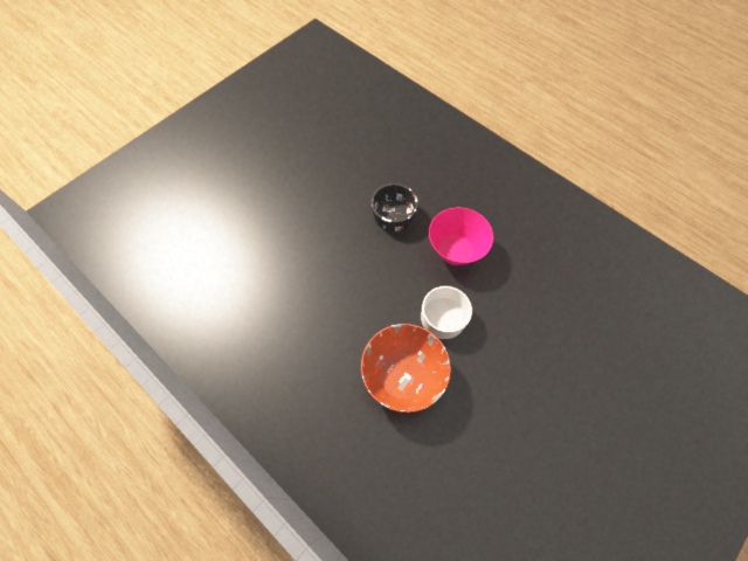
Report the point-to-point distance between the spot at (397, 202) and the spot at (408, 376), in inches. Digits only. 14.8
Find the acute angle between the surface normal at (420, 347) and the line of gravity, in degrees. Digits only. 49
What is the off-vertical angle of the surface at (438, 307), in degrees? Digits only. 90
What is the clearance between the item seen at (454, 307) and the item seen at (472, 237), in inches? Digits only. 1.9
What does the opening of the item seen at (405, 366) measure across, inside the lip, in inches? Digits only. 5.7
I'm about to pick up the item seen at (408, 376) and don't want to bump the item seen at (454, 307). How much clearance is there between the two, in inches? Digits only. 0.8
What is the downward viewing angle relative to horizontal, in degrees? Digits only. 64
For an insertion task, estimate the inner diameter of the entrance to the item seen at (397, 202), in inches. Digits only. 3.4
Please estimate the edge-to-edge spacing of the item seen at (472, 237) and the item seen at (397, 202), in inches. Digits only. 1.8
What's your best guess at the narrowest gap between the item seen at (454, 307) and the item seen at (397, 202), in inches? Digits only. 6.2
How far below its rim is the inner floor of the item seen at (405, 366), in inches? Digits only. 2.2
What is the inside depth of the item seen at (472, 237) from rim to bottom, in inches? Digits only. 2.3
